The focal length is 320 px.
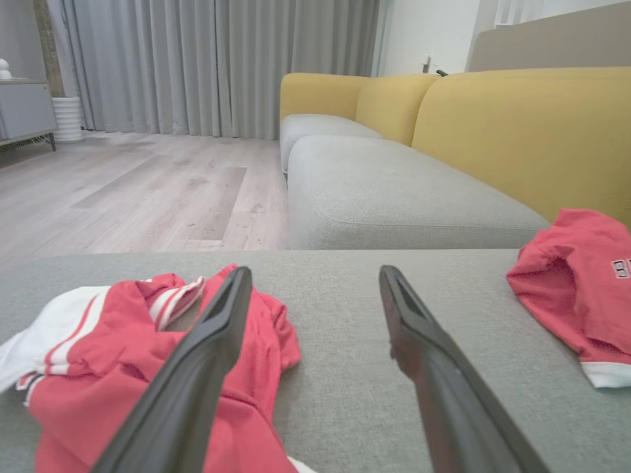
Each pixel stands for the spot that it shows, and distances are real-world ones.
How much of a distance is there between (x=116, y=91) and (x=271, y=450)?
3754 mm

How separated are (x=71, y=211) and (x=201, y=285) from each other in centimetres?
144.1

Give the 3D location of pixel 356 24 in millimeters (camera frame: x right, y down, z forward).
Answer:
(389, -2007, 3089)

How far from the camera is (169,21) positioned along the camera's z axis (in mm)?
2890

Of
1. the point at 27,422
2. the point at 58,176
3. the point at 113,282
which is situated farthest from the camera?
the point at 58,176

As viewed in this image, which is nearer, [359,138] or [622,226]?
[622,226]

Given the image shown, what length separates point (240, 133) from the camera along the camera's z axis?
131.86 inches

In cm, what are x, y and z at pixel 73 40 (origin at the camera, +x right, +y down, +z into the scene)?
(-216.9, -176.4, 282.8)

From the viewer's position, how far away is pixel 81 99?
9.878 ft

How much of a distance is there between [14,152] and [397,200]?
275.0 centimetres

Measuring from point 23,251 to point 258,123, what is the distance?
263.4cm

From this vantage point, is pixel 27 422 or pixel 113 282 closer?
pixel 27 422

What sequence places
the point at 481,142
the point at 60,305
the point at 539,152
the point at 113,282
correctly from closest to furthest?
the point at 60,305, the point at 113,282, the point at 539,152, the point at 481,142

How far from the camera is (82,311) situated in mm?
218

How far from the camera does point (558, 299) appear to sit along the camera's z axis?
0.943 ft

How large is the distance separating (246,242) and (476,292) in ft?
3.250

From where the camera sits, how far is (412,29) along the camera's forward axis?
2.300 meters

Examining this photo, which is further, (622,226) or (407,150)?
(407,150)

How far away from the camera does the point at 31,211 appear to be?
51.96 inches

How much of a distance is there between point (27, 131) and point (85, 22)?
1.494 m

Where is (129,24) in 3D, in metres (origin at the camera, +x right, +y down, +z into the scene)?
(-1.660, -1.894, 2.849)

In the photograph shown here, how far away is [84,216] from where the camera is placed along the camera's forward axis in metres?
1.318

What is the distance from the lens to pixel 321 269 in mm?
363
